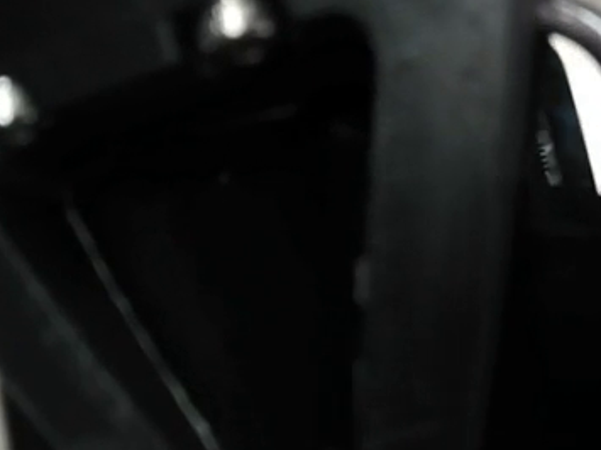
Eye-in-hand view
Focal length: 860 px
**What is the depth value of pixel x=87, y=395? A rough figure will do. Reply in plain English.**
That's 3 inches.

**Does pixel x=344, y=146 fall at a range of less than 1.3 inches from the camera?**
No

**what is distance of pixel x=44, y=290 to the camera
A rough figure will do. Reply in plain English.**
Roughly 3 inches from the viewpoint.

